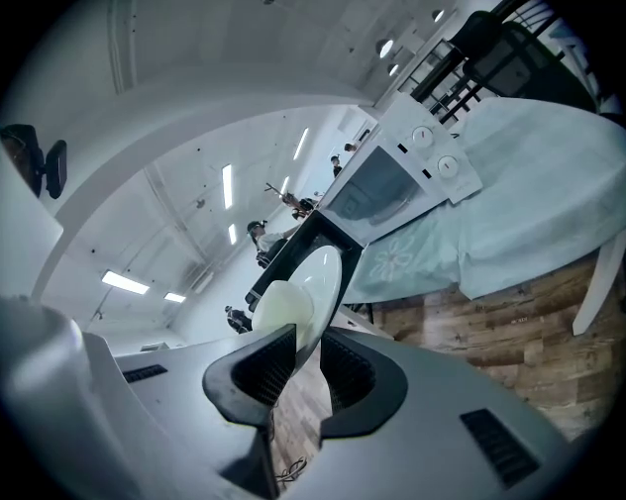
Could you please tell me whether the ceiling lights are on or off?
The ceiling lights are on.
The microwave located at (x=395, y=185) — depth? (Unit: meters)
Approximately 0.35 meters
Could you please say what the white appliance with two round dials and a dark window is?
It is a microwave.
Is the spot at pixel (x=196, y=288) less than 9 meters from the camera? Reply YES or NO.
YES
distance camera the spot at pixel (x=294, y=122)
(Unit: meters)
Approximately 3.77 meters
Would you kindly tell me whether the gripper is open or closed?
Closed on a white object
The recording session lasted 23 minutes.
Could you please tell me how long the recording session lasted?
The recording session lasted 23 minutes.
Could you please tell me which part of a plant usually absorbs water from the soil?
The roots
